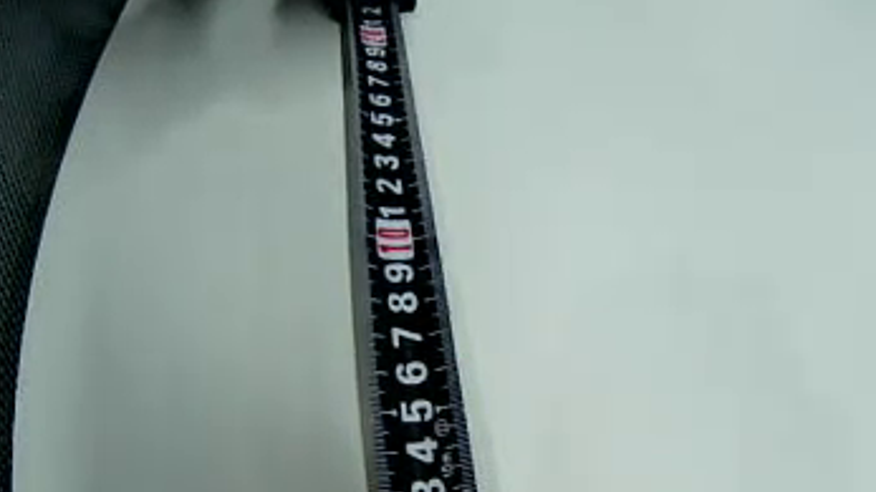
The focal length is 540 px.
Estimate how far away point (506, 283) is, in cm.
15.6
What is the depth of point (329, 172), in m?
0.175
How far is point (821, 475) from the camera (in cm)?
12.7
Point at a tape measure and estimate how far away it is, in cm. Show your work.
Location: (417, 440)
Edge pixels: (357, 318), (445, 305)
Apparent size = √((445 - 357)² + (318 - 305)²) = 89 px
Physical size ≈ 2.3 cm
Depth = focal length · physical size / apparent size = 540 · 2.3 / 89 = 14.0 cm
